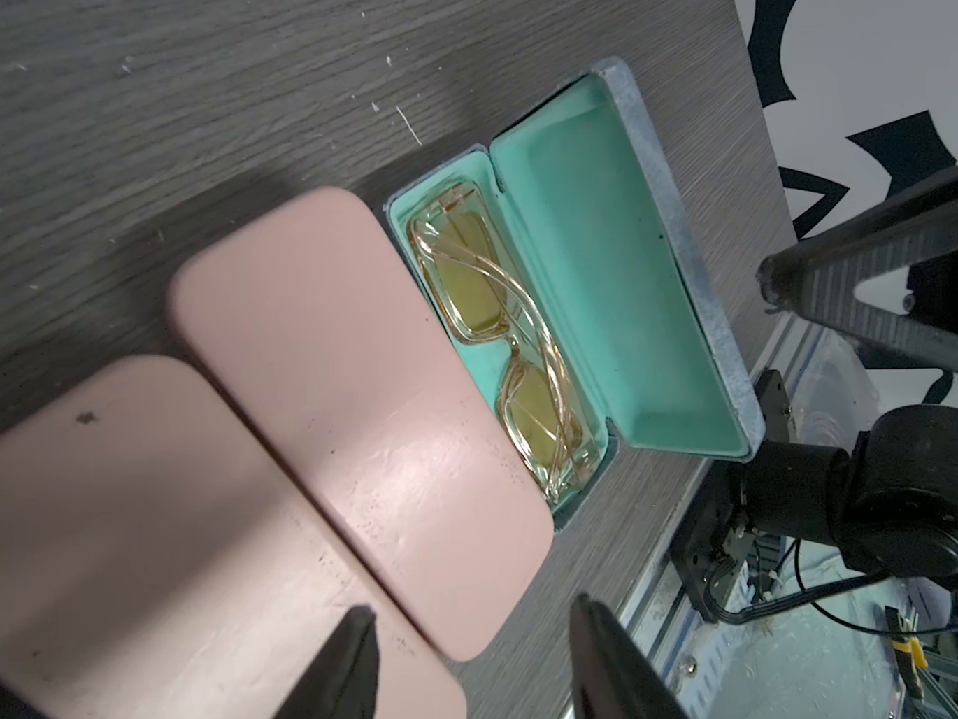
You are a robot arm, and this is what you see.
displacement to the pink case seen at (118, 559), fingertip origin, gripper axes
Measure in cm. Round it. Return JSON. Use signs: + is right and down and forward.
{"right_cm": -8, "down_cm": 0, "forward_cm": 2}
